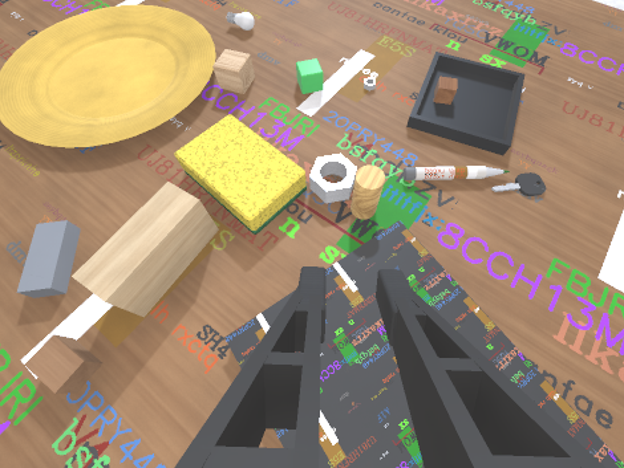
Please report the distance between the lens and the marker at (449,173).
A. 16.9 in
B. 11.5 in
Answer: B
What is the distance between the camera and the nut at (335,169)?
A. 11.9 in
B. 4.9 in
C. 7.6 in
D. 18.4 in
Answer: A
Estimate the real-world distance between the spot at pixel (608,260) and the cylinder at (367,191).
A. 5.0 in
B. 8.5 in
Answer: B
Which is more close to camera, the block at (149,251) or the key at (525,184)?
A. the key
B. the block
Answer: B
